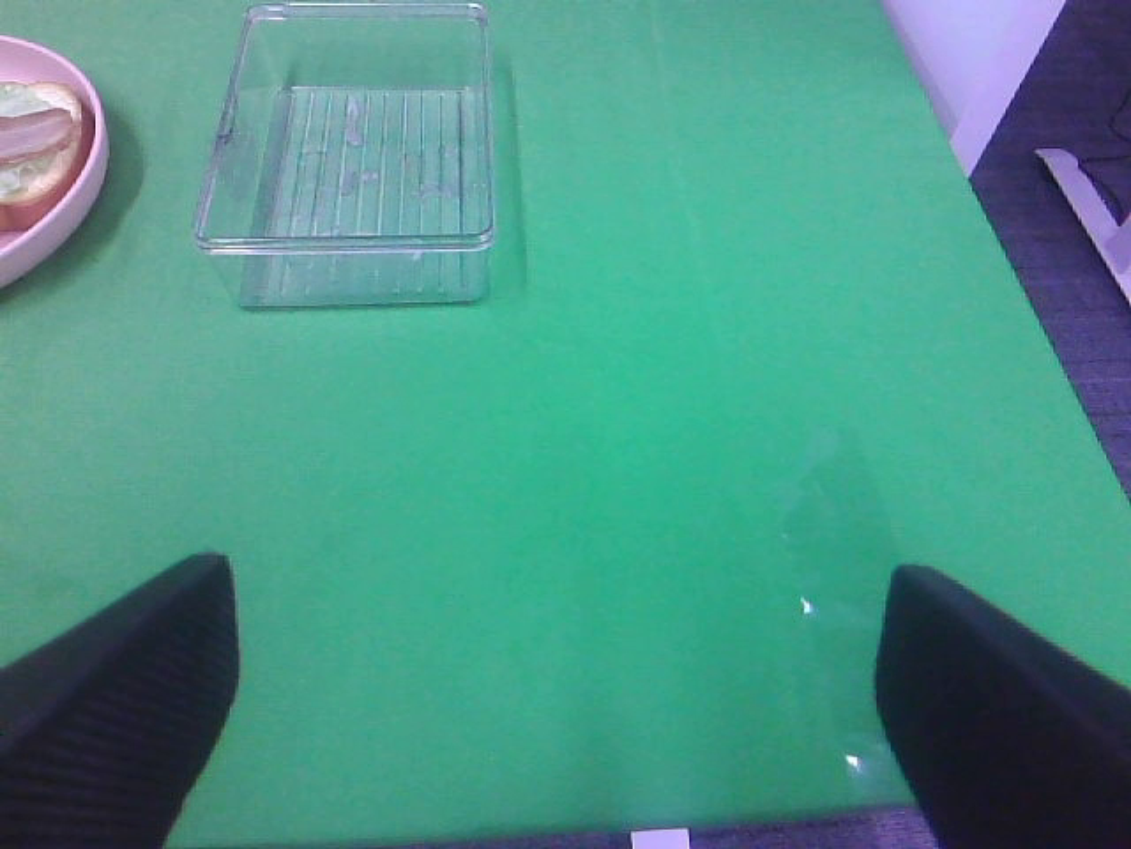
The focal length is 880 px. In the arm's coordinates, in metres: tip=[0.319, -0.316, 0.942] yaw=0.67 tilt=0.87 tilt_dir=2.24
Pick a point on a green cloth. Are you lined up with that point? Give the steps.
Green cloth: pixel (562, 535)
Where the gripper would land if it went straight down: (552, 784)
Error right in the image ~ 0.004 m
Error up in the image ~ 0.094 m
Image right, in the arm's axes = (cos(yaw), sin(yaw)) = (cos(0.67), sin(0.67)) = (0.784, 0.621)
Image up, in the arm's axes = (-sin(yaw), cos(yaw)) = (-0.621, 0.784)
Move = error right * image right + error up * image up = 0.004 * (0.784, 0.621) + 0.094 * (-0.621, 0.784) = (-0.055, 0.076) m
New position = tip + move = (0.319, -0.316) + (-0.055, 0.076) = (0.264, -0.240) m
Distance to move = sqrt((-0.055)**2 + 0.076**2) = 0.094 m
Lined up (within 0.02 m)? 0.094 >= 0.02, so no
